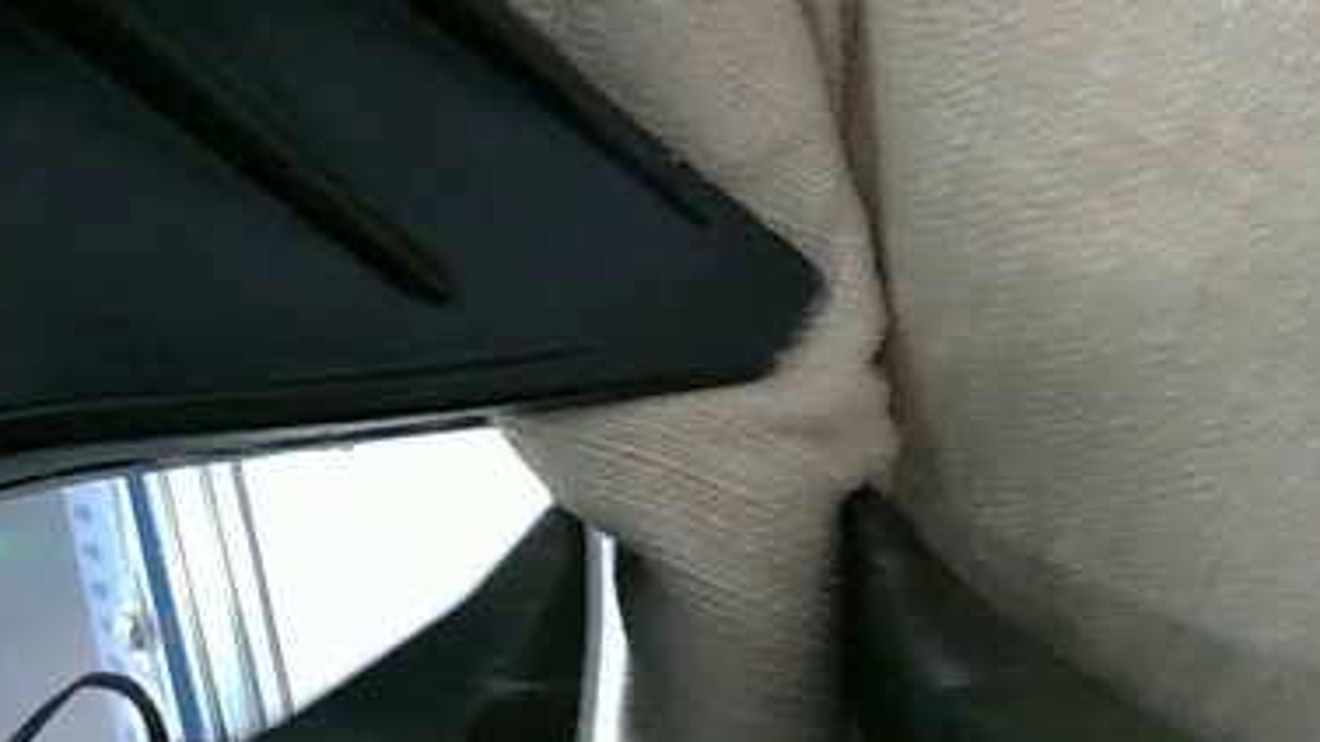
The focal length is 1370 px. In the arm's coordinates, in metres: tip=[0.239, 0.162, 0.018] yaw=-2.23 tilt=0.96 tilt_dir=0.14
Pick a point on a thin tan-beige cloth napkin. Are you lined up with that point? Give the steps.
Thin tan-beige cloth napkin: at (1311, 22)
Spot straight below the gripper: (721, 530)
Gap right in the picture ~ 0.054 m
Gap up in the picture ~ 0.054 m
Picture right, in the arm's axes = (cos(yaw), sin(yaw)) = (cos(-2.23), sin(-2.23)) = (-0.612, -0.790)
Picture up, in the arm's axes = (-sin(yaw), cos(yaw)) = (0.790, -0.612)
Move = gap right * picture right + gap up * picture up = 0.054 * (-0.612, -0.790) + 0.054 * (0.790, -0.612) = (0.010, -0.076) m
New position = tip + move = (0.239, 0.162) + (0.010, -0.076) = (0.249, 0.086) m
Distance to move = sqrt(0.010**2 + (-0.076)**2) = 0.077 m
Lined up (within 0.02 m)? 0.077 >= 0.02, so no
